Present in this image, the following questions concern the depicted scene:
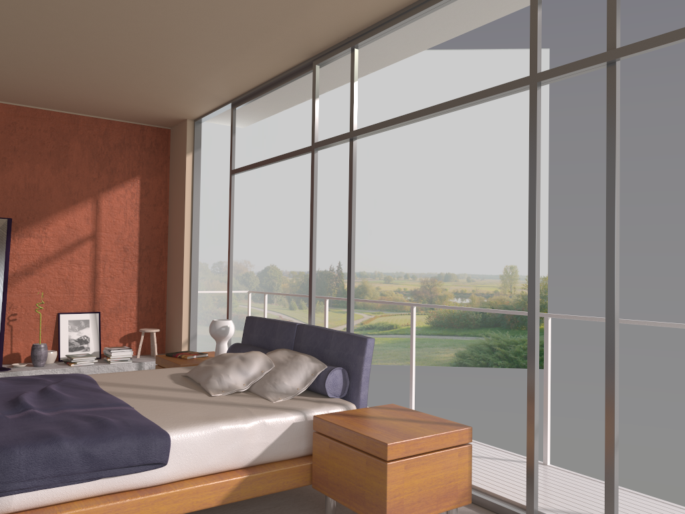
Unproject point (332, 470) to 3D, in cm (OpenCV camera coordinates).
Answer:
(-5, 109, 304)

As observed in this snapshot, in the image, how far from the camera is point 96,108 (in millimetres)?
6762

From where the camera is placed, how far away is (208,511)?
10.8 feet

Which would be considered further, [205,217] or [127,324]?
[205,217]

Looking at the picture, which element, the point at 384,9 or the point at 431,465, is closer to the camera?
the point at 431,465

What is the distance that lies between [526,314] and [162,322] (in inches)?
195

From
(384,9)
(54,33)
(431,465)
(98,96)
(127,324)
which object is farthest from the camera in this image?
(127,324)

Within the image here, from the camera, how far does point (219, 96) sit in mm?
6215

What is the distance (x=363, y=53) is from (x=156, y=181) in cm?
368

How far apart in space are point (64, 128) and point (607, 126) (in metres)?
6.11

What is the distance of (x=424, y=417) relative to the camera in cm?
319

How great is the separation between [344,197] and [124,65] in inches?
741

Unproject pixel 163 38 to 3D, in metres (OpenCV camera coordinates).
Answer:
(-1.41, -1.72, 4.67)

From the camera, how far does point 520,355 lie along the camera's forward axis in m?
23.3

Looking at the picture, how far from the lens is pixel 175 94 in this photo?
6.17m

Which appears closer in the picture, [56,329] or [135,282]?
[56,329]

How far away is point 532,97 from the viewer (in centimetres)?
320

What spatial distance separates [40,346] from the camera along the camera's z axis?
20.9 ft

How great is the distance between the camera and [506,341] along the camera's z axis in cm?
2339

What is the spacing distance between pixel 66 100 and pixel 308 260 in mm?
17795

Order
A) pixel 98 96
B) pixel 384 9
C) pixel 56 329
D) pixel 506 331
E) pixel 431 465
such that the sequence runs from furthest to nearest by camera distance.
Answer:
pixel 506 331
pixel 56 329
pixel 98 96
pixel 384 9
pixel 431 465

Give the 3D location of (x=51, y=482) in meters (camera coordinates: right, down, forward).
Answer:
(-1.23, 0.96, 2.52)

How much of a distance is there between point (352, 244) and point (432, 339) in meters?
19.6
